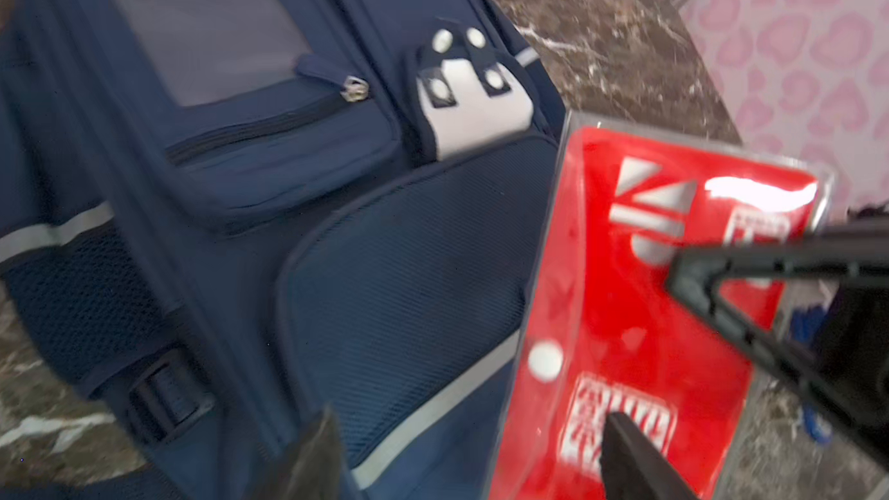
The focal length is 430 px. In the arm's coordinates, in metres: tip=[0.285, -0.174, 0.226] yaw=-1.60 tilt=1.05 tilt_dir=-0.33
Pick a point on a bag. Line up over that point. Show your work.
Bag: pixel (262, 116)
Where the gripper would land: (346, 445)
Offset right in the image ≈ -0.059 m
Offset up in the image ≈ 0.139 m
Image right, in the arm's axes = (cos(yaw), sin(yaw)) = (cos(-1.60), sin(-1.60)) = (-0.029, -1.000)
Image up, in the arm's axes = (-sin(yaw), cos(yaw)) = (1.000, -0.029)
Move = offset right * image right + offset up * image up = -0.059 * (-0.029, -1.000) + 0.139 * (1.000, -0.029) = (0.141, 0.055) m
Goal = tip + move = (0.285, -0.174) + (0.141, 0.055) = (0.426, -0.119) m
Length of the move = sqrt(0.141^2 + 0.055^2) = 0.151 m
Lined up to begin with (within 0.02 m)? 0.151 >= 0.02, so no
